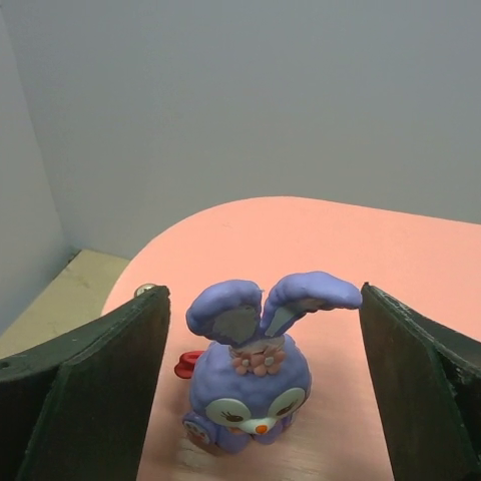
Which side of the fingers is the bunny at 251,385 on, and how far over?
0.1 inches left
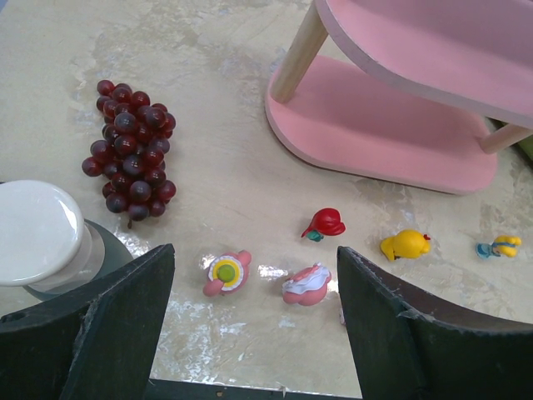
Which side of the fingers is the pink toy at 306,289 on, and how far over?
1.7 inches right
